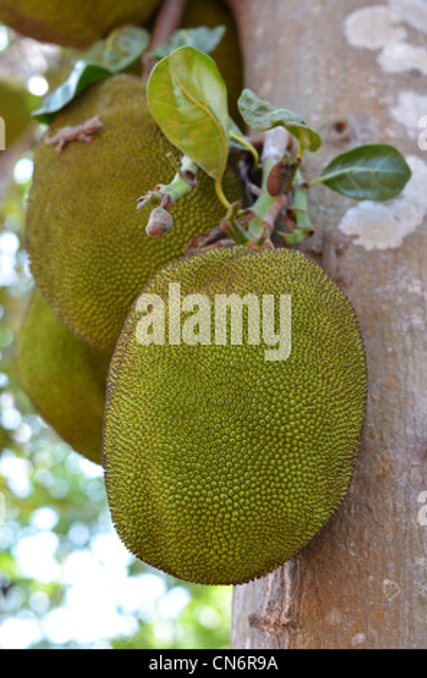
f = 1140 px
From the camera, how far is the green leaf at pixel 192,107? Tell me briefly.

Measured from the camera, the green leaf at pixel 192,107 is 114.6 centimetres away.

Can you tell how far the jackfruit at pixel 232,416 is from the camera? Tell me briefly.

The jackfruit at pixel 232,416 lies at roughly 97.6 centimetres from the camera.

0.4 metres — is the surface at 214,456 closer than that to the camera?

No

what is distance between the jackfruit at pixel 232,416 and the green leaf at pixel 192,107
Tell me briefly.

The jackfruit at pixel 232,416 and the green leaf at pixel 192,107 are 34.7 centimetres apart.

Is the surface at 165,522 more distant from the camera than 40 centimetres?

Yes

